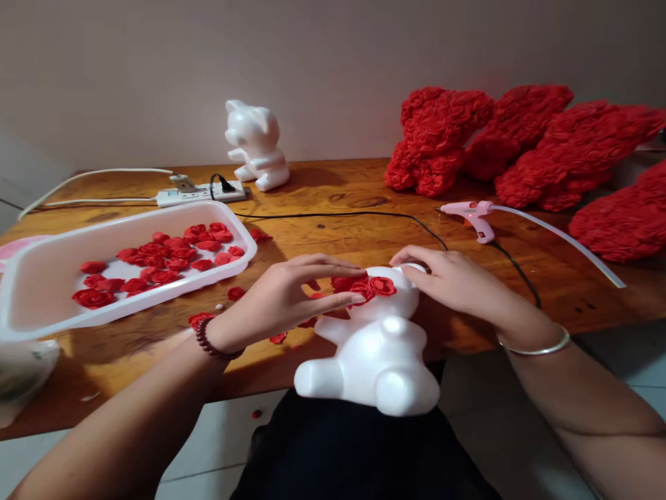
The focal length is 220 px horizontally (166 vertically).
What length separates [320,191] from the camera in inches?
21.31

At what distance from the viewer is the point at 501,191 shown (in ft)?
1.609

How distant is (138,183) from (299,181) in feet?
1.277

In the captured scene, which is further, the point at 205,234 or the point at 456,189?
the point at 456,189

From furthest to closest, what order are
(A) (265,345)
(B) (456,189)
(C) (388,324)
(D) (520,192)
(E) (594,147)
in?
(B) (456,189) → (D) (520,192) → (E) (594,147) → (A) (265,345) → (C) (388,324)

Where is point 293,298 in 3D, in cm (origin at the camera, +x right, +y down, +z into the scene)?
(-3.4, 5.7, 19.5)

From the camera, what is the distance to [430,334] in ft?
0.966

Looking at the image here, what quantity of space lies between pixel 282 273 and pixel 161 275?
10.35 inches

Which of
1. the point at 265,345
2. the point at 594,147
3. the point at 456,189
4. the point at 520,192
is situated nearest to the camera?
the point at 265,345

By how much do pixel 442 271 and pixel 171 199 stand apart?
539 millimetres

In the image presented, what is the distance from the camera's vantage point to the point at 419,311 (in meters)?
0.327

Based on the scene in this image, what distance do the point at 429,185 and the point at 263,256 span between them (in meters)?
0.410

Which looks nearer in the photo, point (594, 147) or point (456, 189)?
point (594, 147)

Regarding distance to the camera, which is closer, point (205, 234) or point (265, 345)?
point (265, 345)

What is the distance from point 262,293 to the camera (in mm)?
194

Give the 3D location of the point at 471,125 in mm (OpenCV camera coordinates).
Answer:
(252, -298, 389)

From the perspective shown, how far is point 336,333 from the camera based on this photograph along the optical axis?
0.783 ft

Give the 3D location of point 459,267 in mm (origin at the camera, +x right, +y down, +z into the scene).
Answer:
(130, 24, 218)

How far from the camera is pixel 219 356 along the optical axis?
17.9cm

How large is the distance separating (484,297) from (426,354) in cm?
14.4

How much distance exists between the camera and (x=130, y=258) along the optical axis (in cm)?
37.2

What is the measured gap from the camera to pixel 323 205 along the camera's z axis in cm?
49.9

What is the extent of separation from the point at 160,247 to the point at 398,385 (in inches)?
16.68
